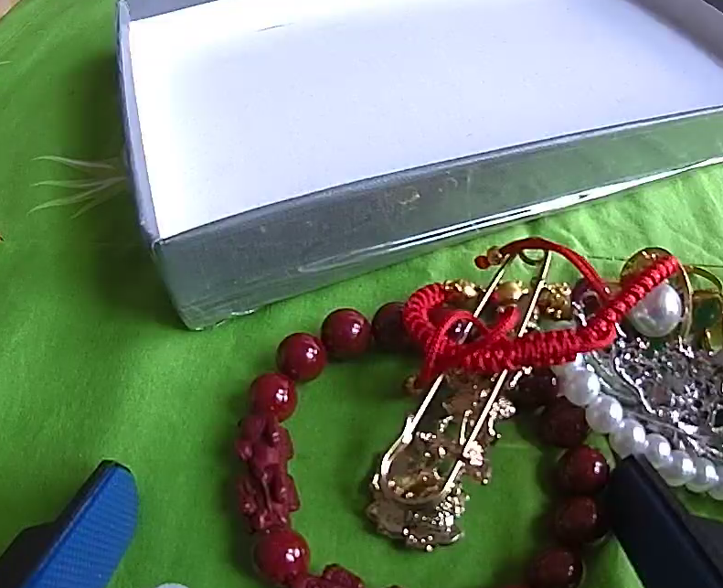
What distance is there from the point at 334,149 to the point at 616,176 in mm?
88

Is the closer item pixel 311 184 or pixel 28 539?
pixel 28 539

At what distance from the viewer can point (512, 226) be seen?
15.6 cm

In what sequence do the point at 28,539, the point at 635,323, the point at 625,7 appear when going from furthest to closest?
the point at 625,7, the point at 635,323, the point at 28,539

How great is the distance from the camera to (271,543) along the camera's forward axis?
98mm

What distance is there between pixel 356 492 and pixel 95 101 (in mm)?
191

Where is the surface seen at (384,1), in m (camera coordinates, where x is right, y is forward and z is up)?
(0.010, 0.245, 0.140)

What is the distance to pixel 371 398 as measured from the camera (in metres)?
0.12

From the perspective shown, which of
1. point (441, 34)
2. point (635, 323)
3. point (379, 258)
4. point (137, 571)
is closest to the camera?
point (137, 571)

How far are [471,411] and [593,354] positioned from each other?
31 millimetres

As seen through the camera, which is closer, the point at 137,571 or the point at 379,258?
the point at 137,571

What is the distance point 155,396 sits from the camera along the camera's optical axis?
12.6 cm

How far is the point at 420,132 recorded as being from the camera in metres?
0.18

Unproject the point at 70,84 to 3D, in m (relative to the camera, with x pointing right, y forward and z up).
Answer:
(-0.132, 0.220, 0.096)

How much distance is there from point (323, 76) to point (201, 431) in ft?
0.47

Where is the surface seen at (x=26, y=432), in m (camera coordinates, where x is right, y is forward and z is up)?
(-0.083, 0.119, -0.034)

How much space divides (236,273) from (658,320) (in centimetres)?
9.8

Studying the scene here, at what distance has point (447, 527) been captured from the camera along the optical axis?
0.10 metres

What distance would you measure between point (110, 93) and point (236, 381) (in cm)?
15.3

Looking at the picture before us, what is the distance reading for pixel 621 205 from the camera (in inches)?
6.40

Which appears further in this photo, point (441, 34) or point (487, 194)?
point (441, 34)

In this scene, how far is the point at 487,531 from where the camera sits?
0.11 metres

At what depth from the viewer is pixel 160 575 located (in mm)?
101
